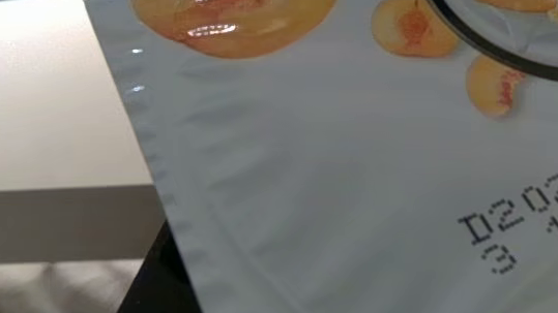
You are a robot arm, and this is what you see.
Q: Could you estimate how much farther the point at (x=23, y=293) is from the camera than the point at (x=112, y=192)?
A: Approximately 14.5 inches.
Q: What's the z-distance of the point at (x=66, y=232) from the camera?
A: Approximately 21.4 inches.
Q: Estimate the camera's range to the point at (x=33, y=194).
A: Approximately 20.2 inches.
